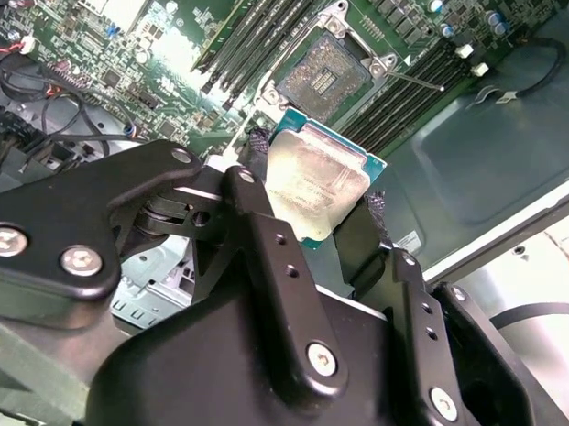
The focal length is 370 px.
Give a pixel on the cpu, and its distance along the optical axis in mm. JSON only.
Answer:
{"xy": [316, 180], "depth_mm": 141}

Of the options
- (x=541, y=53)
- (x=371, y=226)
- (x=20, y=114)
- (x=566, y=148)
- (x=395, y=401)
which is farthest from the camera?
(x=20, y=114)

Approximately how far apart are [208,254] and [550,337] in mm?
331

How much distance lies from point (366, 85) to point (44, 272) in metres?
0.28

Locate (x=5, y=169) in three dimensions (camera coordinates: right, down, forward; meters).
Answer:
(-0.204, -0.032, 0.259)

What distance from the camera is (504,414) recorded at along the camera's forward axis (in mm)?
83

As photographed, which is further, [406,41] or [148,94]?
[148,94]

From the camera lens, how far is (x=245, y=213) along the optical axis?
9.6 centimetres

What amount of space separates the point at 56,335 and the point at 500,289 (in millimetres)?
388

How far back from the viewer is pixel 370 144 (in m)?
0.32

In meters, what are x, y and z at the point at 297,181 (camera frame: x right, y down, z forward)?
(0.005, -0.012, 0.141)

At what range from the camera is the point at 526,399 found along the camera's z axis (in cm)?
8.2

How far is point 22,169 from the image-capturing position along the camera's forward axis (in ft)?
0.85

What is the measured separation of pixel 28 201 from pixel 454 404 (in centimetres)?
8.9

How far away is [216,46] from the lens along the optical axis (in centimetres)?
27.2

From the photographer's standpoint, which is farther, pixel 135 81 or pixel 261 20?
pixel 135 81

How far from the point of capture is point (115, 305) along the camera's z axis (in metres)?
0.33

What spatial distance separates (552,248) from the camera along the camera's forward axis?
1.257 feet
